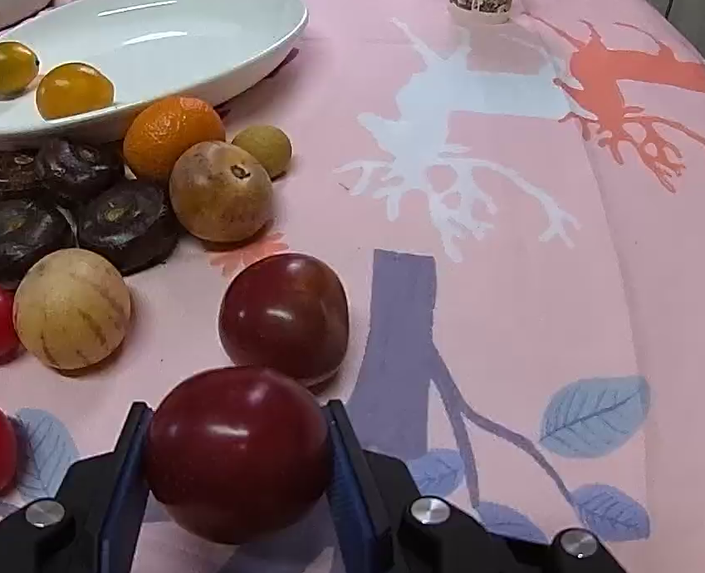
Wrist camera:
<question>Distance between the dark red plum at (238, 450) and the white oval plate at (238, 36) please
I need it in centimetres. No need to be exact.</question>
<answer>roughly 32 cm</answer>
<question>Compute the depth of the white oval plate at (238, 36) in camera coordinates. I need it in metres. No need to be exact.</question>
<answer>0.32 m, roughly.</answer>
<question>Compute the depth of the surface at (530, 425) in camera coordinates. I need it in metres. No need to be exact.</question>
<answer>0.15 m or so.</answer>
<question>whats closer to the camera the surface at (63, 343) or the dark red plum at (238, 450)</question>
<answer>The nearer one is the dark red plum at (238, 450).</answer>
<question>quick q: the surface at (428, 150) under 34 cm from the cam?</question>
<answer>yep</answer>
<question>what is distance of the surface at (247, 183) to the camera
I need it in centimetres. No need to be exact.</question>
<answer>19 cm or so.</answer>
